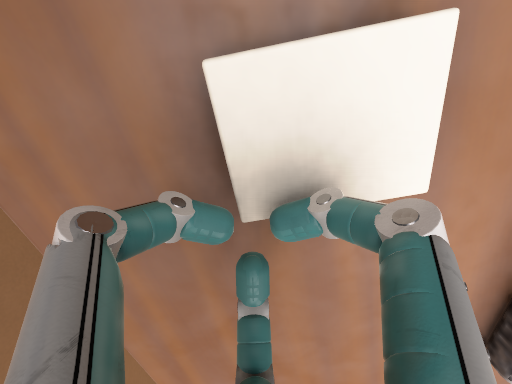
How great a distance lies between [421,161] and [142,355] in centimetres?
28.7

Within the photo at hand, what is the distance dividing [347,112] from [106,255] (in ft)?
0.340

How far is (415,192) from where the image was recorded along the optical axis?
0.125 m

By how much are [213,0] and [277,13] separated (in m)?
0.030

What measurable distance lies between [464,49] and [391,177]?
0.075 meters

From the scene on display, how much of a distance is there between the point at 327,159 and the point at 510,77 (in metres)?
0.112

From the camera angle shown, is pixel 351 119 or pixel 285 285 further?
pixel 285 285

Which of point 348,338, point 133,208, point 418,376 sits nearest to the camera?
point 418,376

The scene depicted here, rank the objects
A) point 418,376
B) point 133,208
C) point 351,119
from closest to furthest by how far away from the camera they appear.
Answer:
point 418,376 → point 133,208 → point 351,119

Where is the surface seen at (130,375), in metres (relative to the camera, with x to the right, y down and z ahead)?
(-0.332, 0.486, 0.636)

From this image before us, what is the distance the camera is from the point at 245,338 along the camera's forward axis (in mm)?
119

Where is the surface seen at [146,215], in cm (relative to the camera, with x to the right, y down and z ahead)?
(-3.9, 0.8, 8.5)

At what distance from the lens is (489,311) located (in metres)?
0.219

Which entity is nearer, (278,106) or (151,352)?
(278,106)

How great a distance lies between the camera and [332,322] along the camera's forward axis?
0.221 meters

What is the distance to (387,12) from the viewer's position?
11.3cm

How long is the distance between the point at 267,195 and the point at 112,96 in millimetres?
97

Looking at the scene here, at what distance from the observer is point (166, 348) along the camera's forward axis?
0.762 ft

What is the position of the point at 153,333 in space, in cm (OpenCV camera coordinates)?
(-9.4, 13.0, 22.1)

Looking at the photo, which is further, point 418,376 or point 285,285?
point 285,285

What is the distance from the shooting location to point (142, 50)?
0.118 metres

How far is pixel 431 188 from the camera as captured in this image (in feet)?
0.519

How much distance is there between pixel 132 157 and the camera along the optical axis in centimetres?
14.3
